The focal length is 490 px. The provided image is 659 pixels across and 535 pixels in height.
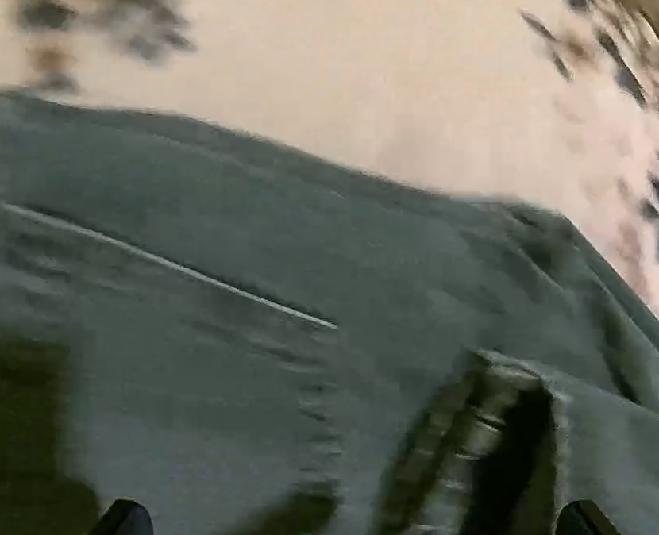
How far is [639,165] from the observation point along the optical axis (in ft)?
0.72

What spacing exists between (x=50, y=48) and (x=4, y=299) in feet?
0.31

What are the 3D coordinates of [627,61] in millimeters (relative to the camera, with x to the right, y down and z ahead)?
(175, -135, 238)

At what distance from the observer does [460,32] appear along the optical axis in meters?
0.20

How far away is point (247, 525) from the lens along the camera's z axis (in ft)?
0.44

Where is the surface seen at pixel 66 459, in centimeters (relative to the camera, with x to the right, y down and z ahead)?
(-8.1, 5.4, 12.4)

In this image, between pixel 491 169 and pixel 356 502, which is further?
pixel 491 169

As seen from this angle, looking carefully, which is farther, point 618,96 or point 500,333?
point 618,96

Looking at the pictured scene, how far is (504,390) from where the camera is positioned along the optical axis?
162 mm

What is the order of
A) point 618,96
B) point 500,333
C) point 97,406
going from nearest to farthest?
1. point 97,406
2. point 500,333
3. point 618,96

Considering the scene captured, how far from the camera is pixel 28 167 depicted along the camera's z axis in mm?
139

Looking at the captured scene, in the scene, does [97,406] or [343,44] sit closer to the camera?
[97,406]

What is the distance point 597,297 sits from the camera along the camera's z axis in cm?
18.5

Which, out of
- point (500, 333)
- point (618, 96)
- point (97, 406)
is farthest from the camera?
point (618, 96)

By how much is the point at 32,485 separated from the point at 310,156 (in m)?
0.14

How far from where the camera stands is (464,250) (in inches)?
6.82

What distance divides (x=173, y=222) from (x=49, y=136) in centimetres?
5.6

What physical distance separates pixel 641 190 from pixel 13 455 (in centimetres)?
29.4

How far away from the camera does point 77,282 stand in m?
0.14

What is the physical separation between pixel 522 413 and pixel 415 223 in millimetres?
79

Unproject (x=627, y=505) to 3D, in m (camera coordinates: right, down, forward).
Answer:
(0.134, 0.100, 0.168)

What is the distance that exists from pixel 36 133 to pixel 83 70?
0.03 m

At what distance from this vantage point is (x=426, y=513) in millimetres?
147
